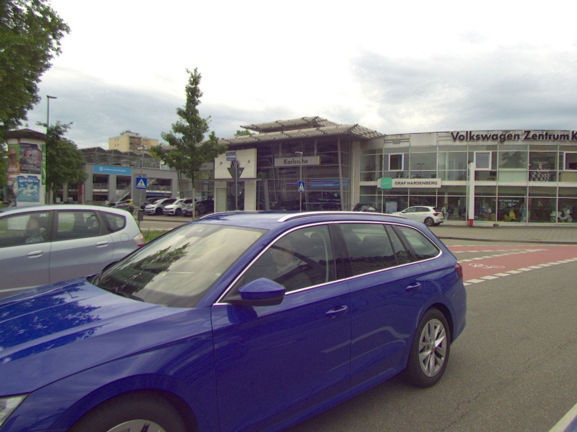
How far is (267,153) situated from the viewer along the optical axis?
41428 mm

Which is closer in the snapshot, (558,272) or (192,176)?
(558,272)

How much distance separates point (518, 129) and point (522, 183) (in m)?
4.04

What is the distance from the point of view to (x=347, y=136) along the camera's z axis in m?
35.0

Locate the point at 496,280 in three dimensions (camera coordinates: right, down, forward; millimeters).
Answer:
(4408, 1308, 9060)

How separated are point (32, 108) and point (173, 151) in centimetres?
1512

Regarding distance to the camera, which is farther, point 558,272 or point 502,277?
point 558,272

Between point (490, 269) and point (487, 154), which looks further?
point (487, 154)

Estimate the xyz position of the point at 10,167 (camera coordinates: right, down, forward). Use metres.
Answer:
(-11.19, -1.86, 15.97)

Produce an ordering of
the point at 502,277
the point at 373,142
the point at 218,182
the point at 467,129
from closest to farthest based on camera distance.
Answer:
the point at 502,277, the point at 467,129, the point at 373,142, the point at 218,182

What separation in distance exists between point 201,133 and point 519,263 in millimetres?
11527

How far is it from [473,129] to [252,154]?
18.8 m

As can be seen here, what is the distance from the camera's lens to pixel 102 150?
67.2 metres

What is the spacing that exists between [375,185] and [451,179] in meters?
6.38

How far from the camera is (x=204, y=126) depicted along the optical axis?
15986 millimetres

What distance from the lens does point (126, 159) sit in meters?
77.1

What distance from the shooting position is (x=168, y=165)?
54.3ft

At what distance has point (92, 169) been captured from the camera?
64.9m

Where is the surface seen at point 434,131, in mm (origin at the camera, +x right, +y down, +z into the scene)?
(11773, -6610, 33892)

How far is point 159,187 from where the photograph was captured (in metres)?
78.1

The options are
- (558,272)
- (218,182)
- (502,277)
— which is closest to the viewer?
(502,277)

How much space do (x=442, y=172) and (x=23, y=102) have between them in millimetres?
30486

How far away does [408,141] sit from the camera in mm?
34695
